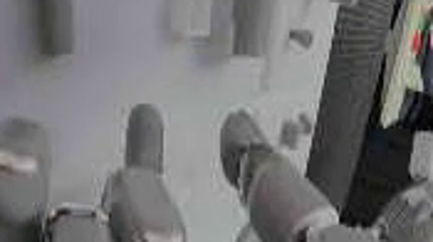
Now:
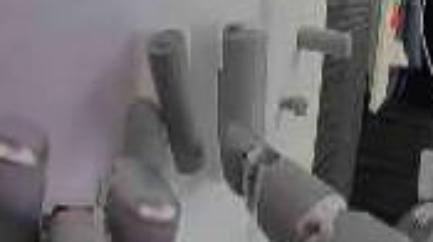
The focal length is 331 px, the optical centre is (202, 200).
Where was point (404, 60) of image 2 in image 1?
[421, 85]
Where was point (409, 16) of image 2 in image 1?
[430, 43]
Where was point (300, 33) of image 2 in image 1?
out of view
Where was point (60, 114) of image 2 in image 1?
out of view
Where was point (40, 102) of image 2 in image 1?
out of view
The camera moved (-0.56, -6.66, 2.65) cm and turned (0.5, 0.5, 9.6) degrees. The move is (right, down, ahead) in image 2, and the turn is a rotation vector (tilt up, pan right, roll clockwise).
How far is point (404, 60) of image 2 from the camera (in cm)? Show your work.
In image 1: (421, 85)
Lens distortion: too large to triangulate
Depth by eye ≈ 135.1 cm
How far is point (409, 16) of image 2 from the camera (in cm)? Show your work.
In image 1: (430, 43)
Lens distortion: too large to triangulate
Depth by eye ≈ 129.0 cm
